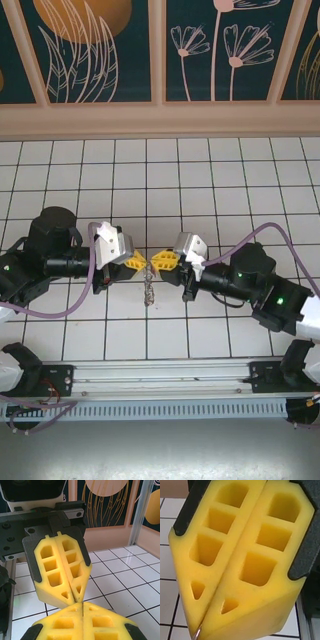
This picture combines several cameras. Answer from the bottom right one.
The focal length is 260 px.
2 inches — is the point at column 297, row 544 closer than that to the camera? nope
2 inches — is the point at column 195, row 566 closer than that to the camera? nope
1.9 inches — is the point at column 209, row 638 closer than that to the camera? nope
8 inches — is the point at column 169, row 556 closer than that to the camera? nope
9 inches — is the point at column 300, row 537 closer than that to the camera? yep
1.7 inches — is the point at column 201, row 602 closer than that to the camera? nope
